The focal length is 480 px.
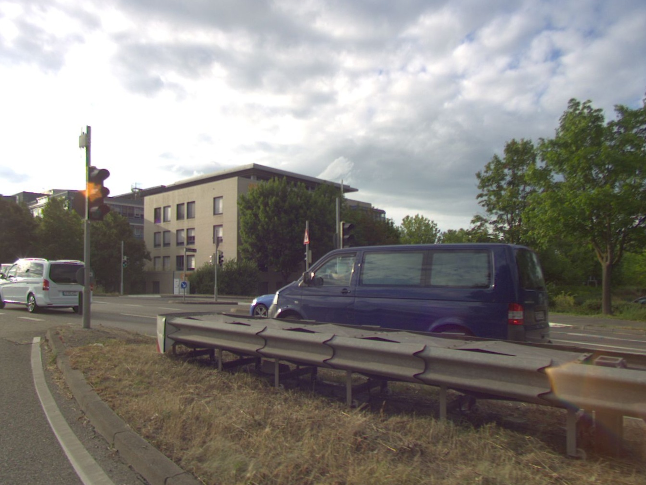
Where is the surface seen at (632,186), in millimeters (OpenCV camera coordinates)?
(13262, -2320, 22824)

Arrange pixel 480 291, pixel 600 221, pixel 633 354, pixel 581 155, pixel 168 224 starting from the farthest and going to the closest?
1. pixel 168 224
2. pixel 600 221
3. pixel 581 155
4. pixel 480 291
5. pixel 633 354

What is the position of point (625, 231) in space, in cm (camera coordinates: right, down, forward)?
(1372, -46, 2404)

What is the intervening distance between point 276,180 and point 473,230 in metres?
31.2

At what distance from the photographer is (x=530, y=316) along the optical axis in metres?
6.54

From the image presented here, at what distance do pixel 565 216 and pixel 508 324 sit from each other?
19.2 meters

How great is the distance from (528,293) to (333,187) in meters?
52.6

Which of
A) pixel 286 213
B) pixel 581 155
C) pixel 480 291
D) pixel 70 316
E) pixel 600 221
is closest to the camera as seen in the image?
pixel 480 291

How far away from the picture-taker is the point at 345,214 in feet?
187

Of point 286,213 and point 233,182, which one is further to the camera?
point 233,182

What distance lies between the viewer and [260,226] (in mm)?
48663

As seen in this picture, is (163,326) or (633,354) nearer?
(633,354)

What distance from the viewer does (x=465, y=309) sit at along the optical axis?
22.9 ft

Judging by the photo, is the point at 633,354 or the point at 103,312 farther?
the point at 103,312

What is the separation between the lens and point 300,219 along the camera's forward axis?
49917 mm

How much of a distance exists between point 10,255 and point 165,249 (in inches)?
972

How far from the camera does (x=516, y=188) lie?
133 feet

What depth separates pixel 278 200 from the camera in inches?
2025

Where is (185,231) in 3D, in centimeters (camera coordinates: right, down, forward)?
(-1827, -140, 6214)

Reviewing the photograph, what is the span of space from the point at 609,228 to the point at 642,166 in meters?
3.60

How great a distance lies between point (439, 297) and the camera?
7.22 meters

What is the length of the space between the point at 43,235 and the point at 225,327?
49894 mm

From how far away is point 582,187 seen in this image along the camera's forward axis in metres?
28.0
